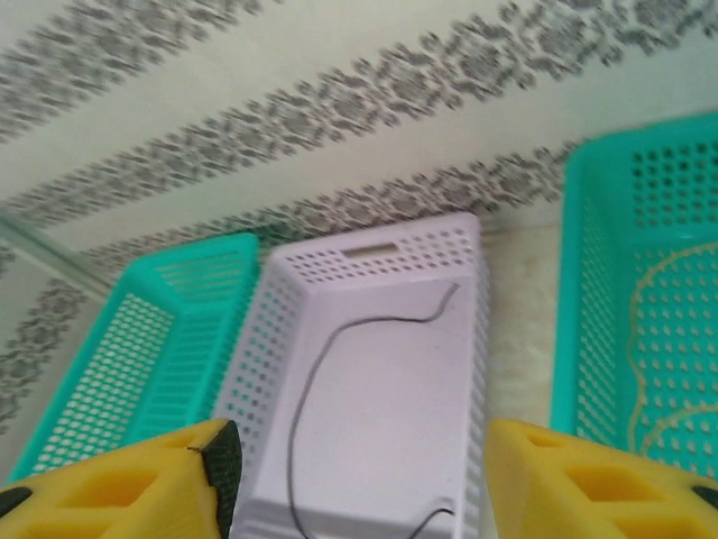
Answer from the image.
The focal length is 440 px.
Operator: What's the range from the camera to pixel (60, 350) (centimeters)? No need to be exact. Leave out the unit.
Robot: 76
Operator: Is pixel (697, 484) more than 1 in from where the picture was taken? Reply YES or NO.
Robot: YES
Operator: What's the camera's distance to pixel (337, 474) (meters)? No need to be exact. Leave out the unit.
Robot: 0.42
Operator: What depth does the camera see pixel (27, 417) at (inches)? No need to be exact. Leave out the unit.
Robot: 28
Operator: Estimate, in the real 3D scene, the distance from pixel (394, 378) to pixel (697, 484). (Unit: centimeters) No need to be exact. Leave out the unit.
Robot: 39
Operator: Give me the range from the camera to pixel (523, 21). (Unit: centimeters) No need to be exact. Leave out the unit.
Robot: 31
